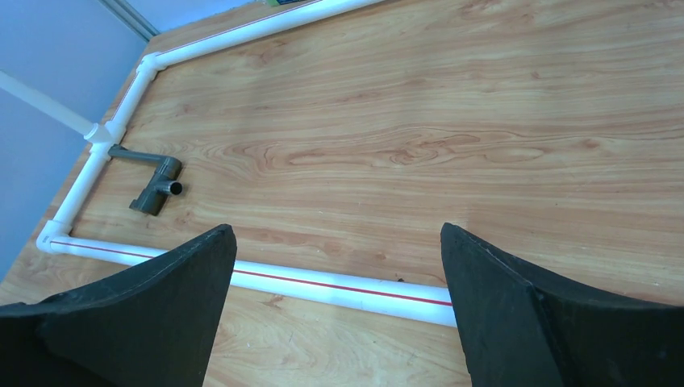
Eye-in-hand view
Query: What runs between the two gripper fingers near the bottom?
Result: A white pipe with a red line.
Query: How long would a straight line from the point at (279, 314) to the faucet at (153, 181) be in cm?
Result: 28.5 centimeters
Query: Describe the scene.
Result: A wood-grain surface is partly bordered by a frame of white pipes, with a dark gray, faucet-like pipe piece lying inside the left edge. Two black gripper fingers reach in from the bottom, and a pale blue surface is visible at the upper left. A small part of a green and dark object shows at the top edge.
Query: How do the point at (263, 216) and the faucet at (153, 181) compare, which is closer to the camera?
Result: the point at (263, 216)
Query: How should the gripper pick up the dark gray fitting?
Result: Grip it across its thick cylindrical body.
